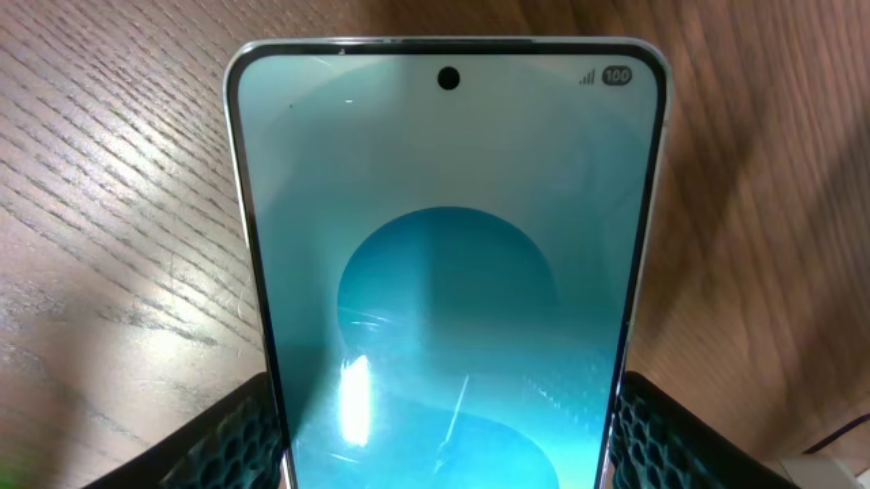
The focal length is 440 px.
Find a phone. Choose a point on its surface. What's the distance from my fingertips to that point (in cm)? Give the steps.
Where the fingertips would meet: at (433, 401), depth ≈ 9.5 cm
Phone: at (445, 158), depth ≈ 6.8 cm
Forward = object depth - fingertip depth = 6.8 - 9.5 = -2.7 cm
Right of the fingertips ≈ 0.2 cm
Down from the fingertips ≈ -4.7 cm
Distance = √(forward² + right² + down²) = √((-2.7)² + 0.2² + (-4.7)²) = 5.4 cm
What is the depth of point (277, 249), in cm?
7.5
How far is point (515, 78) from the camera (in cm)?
6.3
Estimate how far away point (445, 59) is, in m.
0.062
